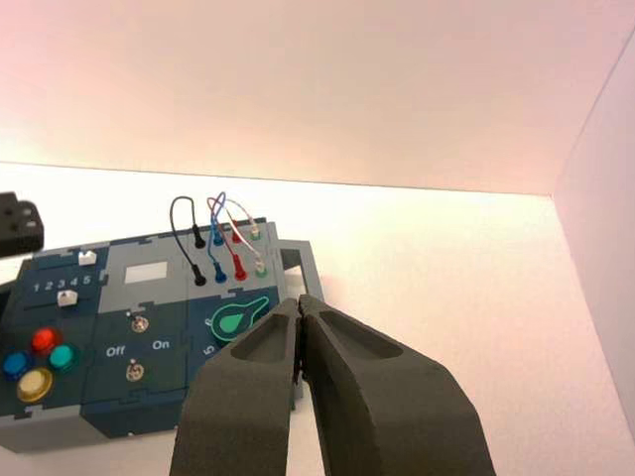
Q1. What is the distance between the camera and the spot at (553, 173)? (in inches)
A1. 25.8 inches

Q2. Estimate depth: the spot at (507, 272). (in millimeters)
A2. 585 millimeters

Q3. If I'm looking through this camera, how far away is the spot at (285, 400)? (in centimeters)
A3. 7.3 centimeters

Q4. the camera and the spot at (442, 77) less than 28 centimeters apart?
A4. No

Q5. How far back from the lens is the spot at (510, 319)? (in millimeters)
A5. 537 millimeters

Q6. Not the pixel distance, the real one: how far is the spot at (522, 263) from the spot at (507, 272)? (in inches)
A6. 1.1 inches

